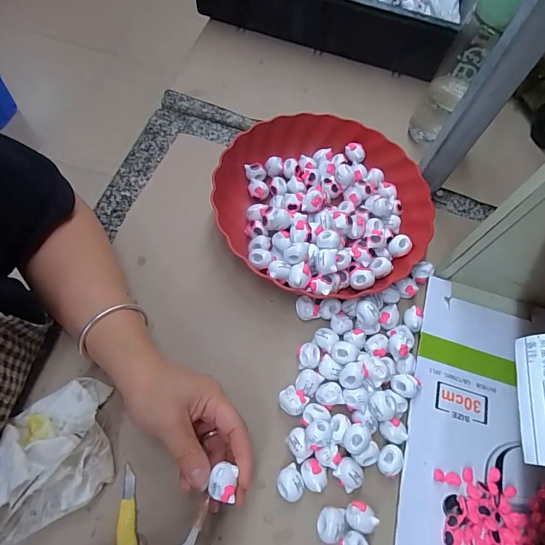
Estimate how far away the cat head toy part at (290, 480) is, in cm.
32.9
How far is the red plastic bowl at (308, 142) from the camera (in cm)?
43.6
